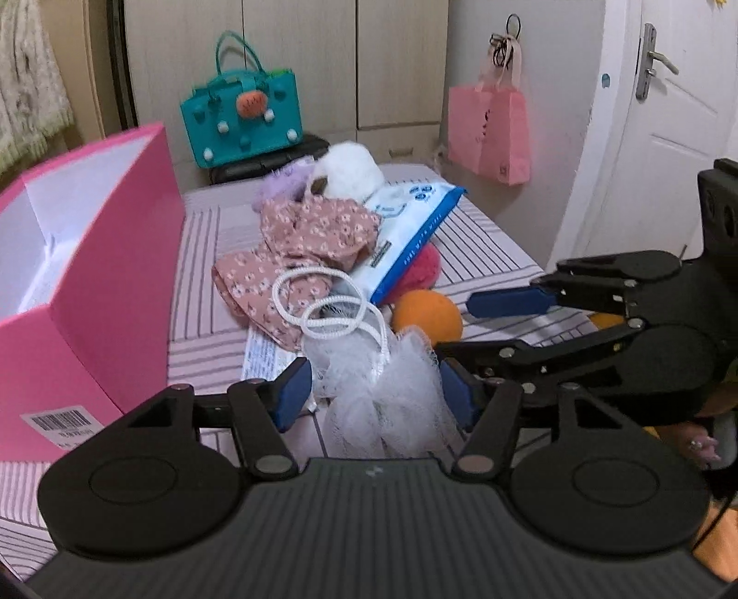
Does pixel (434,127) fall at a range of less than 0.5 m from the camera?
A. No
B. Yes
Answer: A.
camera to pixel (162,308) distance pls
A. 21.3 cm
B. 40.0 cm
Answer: A.
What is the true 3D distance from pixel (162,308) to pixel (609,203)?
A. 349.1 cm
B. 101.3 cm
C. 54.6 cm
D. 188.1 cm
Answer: B.
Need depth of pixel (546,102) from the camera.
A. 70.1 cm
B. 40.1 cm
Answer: A.
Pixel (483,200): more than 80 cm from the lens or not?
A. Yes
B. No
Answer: A.
